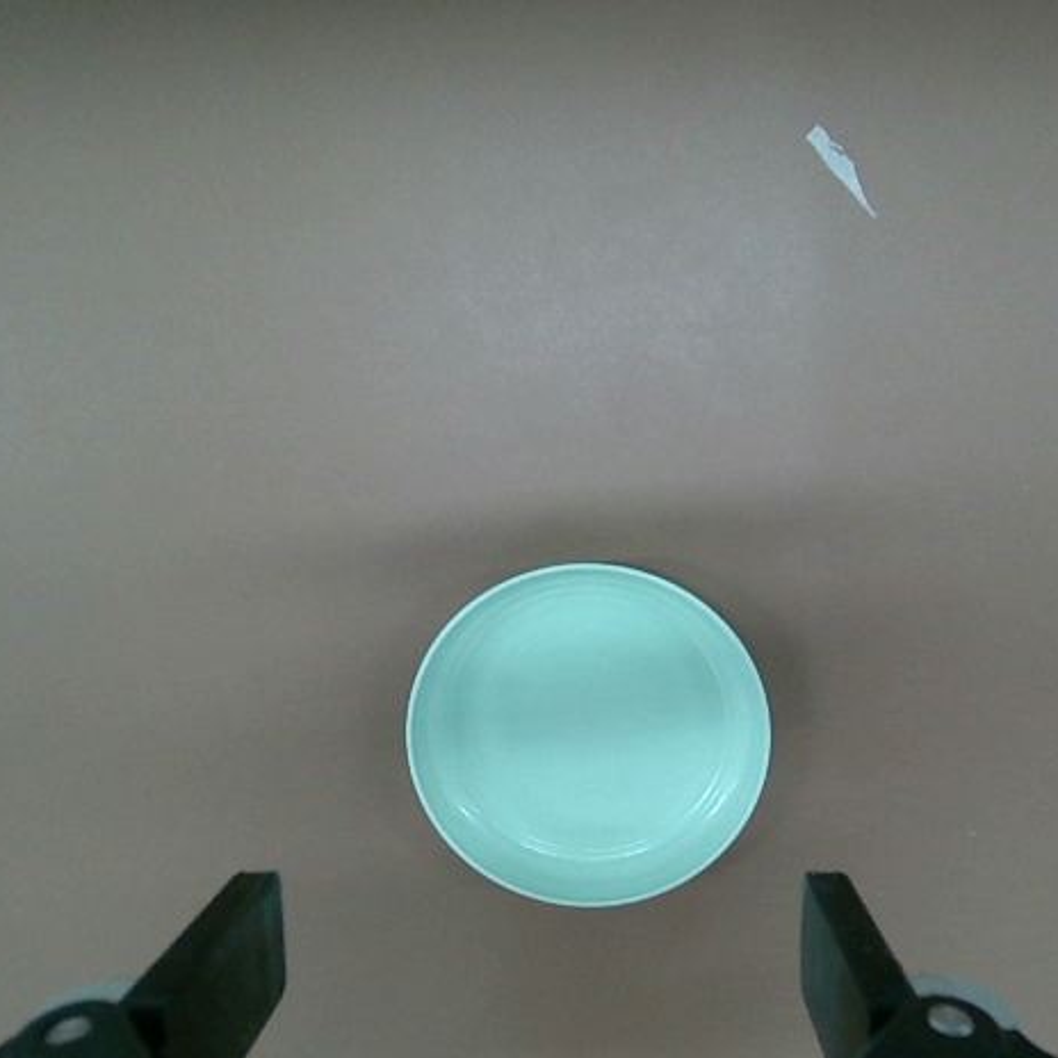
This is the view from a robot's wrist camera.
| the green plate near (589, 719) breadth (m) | 0.195 |
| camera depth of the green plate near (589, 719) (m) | 0.496 |
